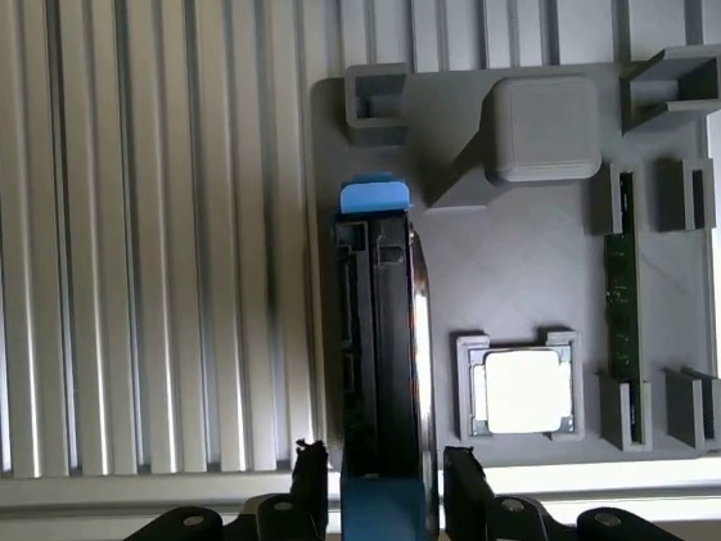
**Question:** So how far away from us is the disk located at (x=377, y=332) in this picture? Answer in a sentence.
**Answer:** The camera sees the disk located at (x=377, y=332) at a depth of 12.5cm.

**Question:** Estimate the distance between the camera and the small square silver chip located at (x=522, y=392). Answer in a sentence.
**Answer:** The small square silver chip located at (x=522, y=392) is at a depth of 25.8cm.

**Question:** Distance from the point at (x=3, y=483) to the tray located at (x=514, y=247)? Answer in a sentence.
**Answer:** The segment joining the tray located at (x=514, y=247) and the point at (x=3, y=483) has a length of 31.7cm.

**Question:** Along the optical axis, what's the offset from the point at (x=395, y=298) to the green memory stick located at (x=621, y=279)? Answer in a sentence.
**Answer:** The offset in depth of the green memory stick located at (x=621, y=279) relative to the point at (x=395, y=298) is 13.2cm.

